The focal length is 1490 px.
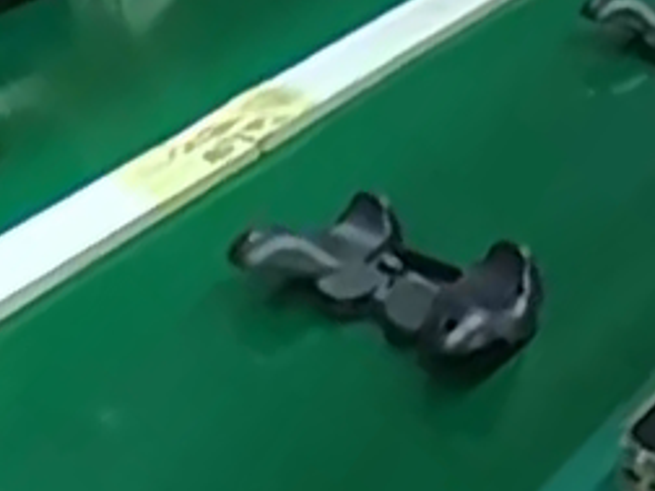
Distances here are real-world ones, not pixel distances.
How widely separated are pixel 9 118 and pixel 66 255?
0.47 m

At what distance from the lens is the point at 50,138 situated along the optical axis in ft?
4.47

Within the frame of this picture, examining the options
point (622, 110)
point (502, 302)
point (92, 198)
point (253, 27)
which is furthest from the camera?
point (253, 27)

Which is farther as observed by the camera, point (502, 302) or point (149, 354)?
point (149, 354)

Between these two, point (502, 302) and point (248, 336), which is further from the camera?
point (248, 336)

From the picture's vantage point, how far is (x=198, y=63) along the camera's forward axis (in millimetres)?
1681

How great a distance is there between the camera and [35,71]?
1.35 m

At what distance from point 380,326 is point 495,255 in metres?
0.07

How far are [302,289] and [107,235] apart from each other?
0.639ft

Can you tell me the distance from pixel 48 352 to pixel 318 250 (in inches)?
11.21

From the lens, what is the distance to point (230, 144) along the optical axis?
89.3 cm

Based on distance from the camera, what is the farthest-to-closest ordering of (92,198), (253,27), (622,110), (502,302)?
(253,27), (622,110), (92,198), (502,302)

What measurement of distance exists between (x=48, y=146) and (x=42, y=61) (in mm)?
78

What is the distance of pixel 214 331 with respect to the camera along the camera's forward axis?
0.93m

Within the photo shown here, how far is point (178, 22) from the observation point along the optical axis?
1.66 metres

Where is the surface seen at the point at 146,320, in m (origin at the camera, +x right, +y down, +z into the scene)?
(-0.111, 0.046, 0.926)

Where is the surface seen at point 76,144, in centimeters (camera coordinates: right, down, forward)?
(-23.0, -9.3, 137.8)

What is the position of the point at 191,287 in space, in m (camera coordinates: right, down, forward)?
(-0.083, 0.025, 0.911)

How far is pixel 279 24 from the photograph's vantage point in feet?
5.26

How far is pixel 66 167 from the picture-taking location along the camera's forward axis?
1.37 m

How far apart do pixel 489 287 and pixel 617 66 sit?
35.2 centimetres

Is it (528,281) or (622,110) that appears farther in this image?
(622,110)

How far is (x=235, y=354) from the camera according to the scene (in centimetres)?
94.6
